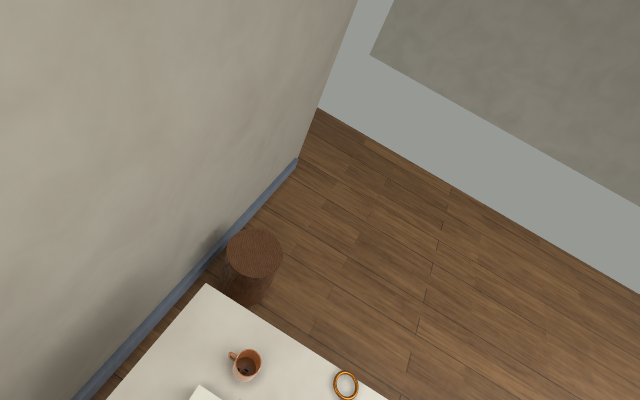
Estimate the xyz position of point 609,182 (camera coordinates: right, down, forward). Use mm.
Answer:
(4742, -287, 5535)

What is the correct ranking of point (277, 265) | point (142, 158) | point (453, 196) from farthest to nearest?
point (453, 196), point (277, 265), point (142, 158)

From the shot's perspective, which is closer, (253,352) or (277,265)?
(253,352)

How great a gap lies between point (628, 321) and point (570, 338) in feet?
3.400

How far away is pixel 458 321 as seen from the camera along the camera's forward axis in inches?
114.32

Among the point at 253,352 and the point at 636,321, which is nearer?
the point at 253,352

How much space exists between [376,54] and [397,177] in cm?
298.3

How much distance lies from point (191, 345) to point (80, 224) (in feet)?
2.055

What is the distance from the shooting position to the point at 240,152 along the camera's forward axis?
1.934m

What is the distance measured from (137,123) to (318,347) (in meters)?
1.926

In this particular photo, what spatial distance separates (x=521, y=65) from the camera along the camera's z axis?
16.684ft

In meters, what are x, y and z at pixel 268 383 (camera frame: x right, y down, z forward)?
(-0.205, 0.729, 1.342)

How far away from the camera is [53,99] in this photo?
73.9 centimetres

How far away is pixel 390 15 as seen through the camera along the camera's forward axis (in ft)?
17.774

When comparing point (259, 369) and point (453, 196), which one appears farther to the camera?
point (453, 196)

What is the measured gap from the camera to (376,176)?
12.498 feet

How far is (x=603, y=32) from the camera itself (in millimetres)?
4489

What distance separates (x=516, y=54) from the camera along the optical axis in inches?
198.03

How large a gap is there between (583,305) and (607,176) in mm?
3096

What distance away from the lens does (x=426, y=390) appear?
2.426 meters

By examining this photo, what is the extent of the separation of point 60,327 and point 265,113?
136.3 cm

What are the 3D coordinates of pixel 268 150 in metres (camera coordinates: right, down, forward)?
(-0.367, -0.353, 2.410)

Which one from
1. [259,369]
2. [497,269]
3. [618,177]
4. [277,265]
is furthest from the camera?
[618,177]
